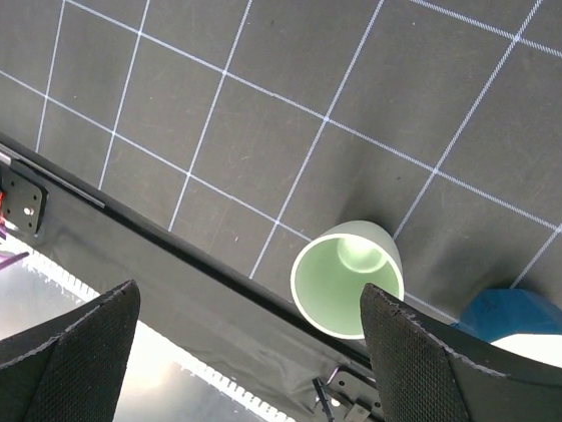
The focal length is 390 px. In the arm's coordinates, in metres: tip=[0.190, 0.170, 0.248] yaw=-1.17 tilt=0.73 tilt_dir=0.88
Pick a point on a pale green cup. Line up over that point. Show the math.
Pale green cup: pixel (347, 280)
Going straight down, the gripper lands at: (349, 204)
Error right in the image ~ 0.006 m
Error up in the image ~ -0.065 m
Image right, in the arm's axes = (cos(yaw), sin(yaw)) = (cos(-1.17), sin(-1.17)) = (0.390, -0.921)
Image up, in the arm's axes = (-sin(yaw), cos(yaw)) = (0.921, 0.390)
Move = error right * image right + error up * image up = 0.006 * (0.390, -0.921) + (-0.065) * (0.921, 0.390) = (-0.058, -0.031) m
Target = tip + move = (0.190, 0.170) + (-0.058, -0.031) = (0.132, 0.139) m
Length of the move = sqrt((-0.058)**2 + (-0.031)**2) = 0.066 m
Already lined up (within 0.02 m)? 0.066 >= 0.02, so no
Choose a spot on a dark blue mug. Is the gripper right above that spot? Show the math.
Dark blue mug: pixel (519, 317)
Going straight down, the gripper lands at: (349, 204)
Error right in the image ~ 0.127 m
Error up in the image ~ -0.054 m
Image right, in the arm's axes = (cos(yaw), sin(yaw)) = (cos(-1.17), sin(-1.17)) = (0.390, -0.921)
Image up, in the arm's axes = (-sin(yaw), cos(yaw)) = (0.921, 0.390)
Move = error right * image right + error up * image up = 0.127 * (0.390, -0.921) + (-0.054) * (0.921, 0.390) = (0.000, -0.138) m
Target = tip + move = (0.190, 0.170) + (0.000, -0.138) = (0.190, 0.032) m
Length of the move = sqrt(0.000**2 + (-0.138)**2) = 0.138 m
Lined up (within 0.02 m)? 0.138 >= 0.02, so no
